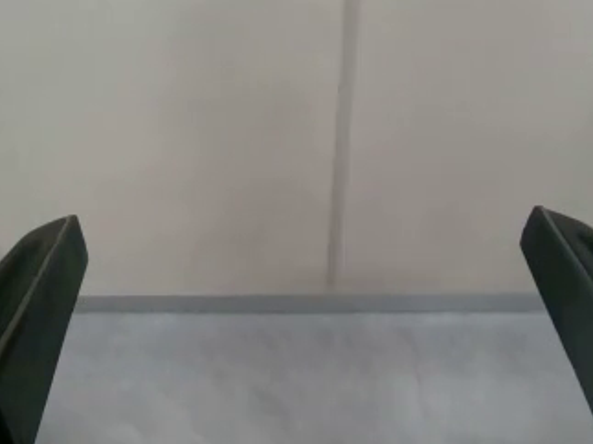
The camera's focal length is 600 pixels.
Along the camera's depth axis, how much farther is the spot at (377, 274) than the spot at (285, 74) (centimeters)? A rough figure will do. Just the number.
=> 20
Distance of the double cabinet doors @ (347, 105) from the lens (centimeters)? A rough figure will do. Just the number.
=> 51
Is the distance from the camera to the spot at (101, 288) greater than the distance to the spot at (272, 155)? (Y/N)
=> Y
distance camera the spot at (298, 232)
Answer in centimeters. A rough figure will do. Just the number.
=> 64
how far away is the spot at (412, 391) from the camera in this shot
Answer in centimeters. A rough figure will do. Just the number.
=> 75
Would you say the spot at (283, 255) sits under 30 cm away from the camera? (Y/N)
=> N
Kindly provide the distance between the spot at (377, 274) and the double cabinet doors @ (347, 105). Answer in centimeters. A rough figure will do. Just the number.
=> 24
